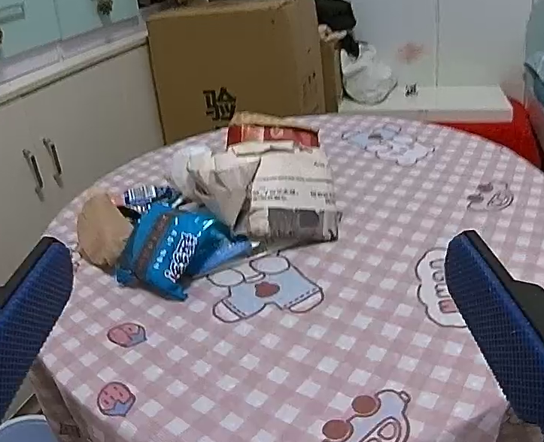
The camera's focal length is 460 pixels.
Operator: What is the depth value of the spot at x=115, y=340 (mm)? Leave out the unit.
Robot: 343
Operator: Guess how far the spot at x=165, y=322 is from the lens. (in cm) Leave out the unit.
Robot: 36.1
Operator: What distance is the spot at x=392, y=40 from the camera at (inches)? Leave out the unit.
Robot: 67.7
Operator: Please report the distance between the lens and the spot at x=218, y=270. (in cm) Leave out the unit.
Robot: 41.5
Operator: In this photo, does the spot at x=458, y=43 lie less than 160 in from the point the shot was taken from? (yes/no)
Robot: yes
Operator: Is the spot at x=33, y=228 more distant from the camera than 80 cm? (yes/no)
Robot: yes
